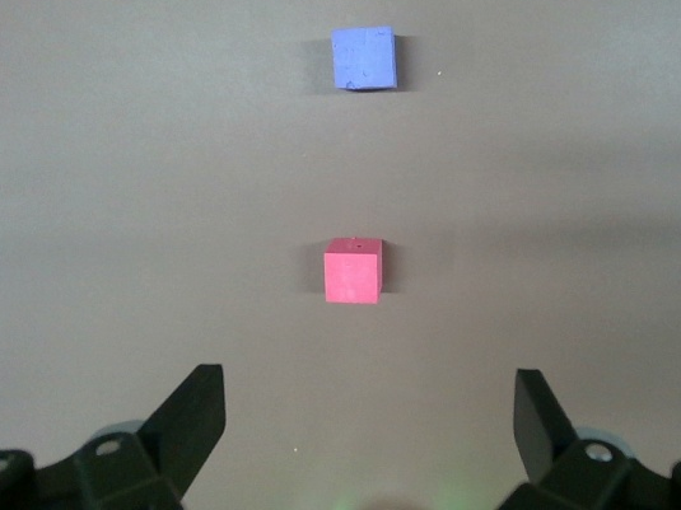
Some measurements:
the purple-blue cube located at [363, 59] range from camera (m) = 0.498
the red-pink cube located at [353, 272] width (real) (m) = 0.066
